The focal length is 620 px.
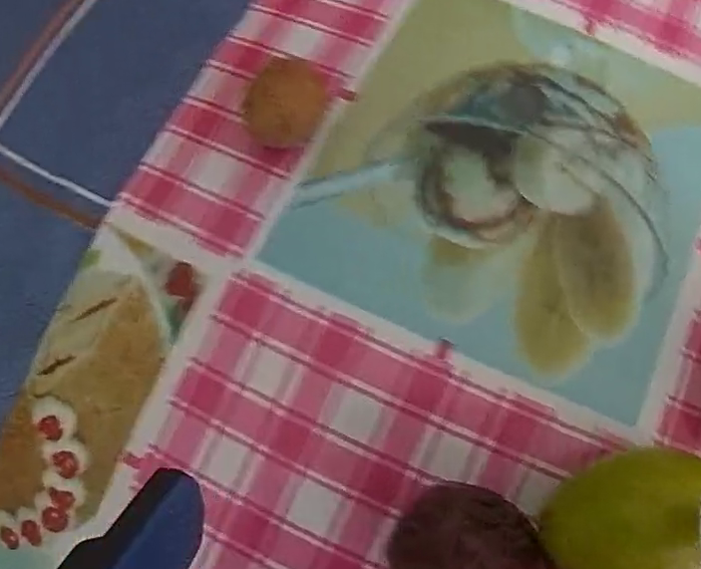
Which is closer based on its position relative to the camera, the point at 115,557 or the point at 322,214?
the point at 115,557

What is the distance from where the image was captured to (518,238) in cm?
16.3

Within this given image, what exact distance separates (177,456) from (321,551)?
4.5 centimetres

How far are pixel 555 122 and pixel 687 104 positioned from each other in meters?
0.046

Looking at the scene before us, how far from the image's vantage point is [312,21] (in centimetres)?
19.2

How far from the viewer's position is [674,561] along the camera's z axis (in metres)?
0.104

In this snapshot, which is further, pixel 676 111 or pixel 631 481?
pixel 676 111

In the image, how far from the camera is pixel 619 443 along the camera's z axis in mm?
144

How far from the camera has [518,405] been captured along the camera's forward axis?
0.492ft

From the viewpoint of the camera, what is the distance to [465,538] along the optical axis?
116 millimetres

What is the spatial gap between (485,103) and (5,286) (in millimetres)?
162

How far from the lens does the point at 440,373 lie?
0.155 metres

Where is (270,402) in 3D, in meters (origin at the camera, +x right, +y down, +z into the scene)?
(-0.021, 0.030, 0.157)

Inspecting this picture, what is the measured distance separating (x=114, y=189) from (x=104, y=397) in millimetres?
64

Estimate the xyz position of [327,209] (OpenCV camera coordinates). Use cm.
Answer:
(-0.7, -2.1, 17.1)

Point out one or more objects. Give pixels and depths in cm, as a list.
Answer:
- small brown fruit (284, 101): 16.0 cm
- green fruit (625, 521): 10.9 cm

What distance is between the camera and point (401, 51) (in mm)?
184

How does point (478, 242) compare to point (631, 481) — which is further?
point (478, 242)
